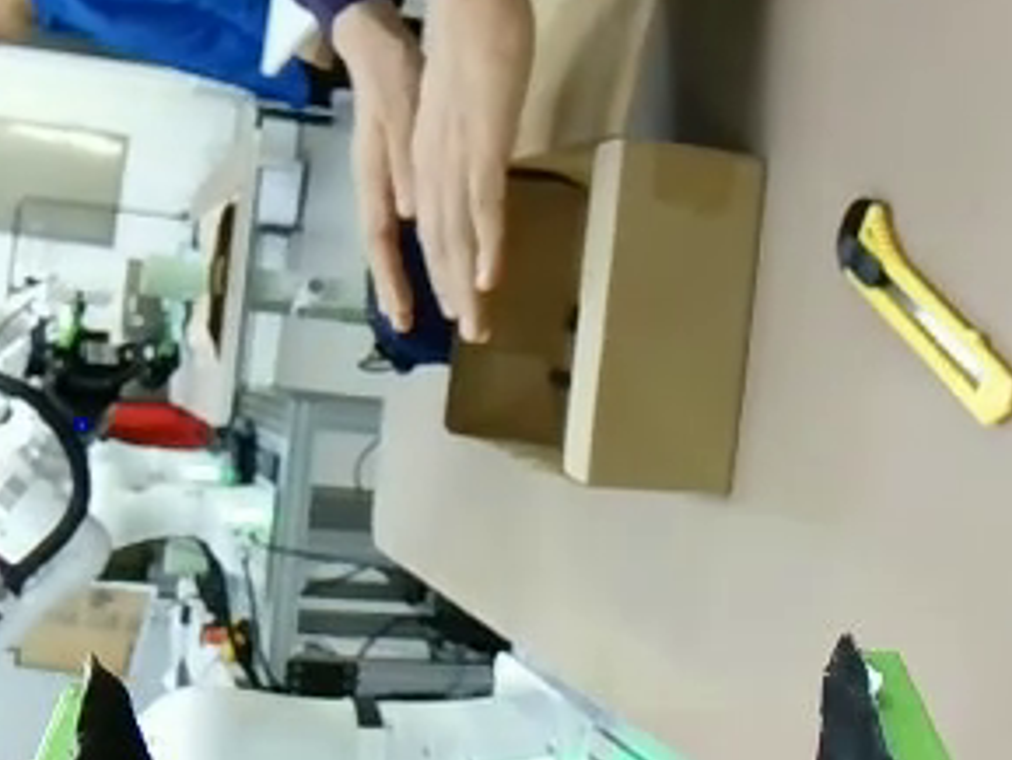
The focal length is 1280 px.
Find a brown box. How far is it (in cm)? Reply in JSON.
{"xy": [611, 369], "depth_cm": 64.1}
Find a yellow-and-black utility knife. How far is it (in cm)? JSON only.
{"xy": [873, 264], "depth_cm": 54.9}
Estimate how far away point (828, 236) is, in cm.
60.6
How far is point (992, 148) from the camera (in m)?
0.493
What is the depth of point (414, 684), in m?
2.522
